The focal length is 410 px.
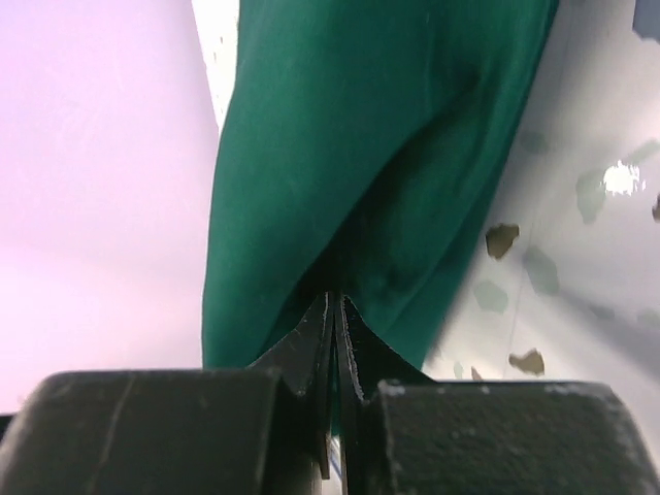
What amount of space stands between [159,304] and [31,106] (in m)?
0.37

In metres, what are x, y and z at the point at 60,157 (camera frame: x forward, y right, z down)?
(0.583, -0.404, -0.140)

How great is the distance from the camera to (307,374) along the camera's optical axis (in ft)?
0.25

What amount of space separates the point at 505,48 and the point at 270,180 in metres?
0.08

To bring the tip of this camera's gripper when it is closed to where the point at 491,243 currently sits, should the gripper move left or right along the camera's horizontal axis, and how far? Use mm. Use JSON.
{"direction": "right", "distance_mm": 62}

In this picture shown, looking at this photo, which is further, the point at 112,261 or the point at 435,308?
the point at 112,261

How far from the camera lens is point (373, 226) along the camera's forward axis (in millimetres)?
148

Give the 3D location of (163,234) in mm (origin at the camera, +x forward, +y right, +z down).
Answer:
(699, -302, -33)

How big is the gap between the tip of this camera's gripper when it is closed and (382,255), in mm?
25

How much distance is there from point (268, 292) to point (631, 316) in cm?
11.3

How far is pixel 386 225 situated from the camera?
0.15 m

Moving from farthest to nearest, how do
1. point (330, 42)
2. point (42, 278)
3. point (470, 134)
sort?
point (42, 278), point (470, 134), point (330, 42)

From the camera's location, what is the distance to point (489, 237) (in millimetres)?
160

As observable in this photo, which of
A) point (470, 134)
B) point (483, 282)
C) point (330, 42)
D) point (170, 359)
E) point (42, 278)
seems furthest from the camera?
point (170, 359)

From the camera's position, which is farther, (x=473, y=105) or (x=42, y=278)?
(x=42, y=278)

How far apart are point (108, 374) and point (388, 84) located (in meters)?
0.11

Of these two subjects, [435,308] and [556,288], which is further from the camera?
[435,308]

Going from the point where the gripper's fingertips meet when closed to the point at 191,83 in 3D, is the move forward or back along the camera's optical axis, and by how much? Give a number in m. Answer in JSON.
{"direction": "forward", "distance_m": 0.466}

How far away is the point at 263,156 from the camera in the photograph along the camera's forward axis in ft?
0.43

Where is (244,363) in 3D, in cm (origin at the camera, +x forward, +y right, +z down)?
(15.6, -3.6, 4.2)

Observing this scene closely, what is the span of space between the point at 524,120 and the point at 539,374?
3.79 inches

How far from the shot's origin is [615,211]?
11.2 cm

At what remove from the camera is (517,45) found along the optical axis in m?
0.11

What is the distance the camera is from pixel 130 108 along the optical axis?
1.955 ft

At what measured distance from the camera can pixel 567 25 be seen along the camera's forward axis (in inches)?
4.27

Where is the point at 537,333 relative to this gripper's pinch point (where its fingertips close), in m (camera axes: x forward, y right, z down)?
(0.002, 0.077, 0.012)

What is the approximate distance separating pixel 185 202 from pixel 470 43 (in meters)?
0.65
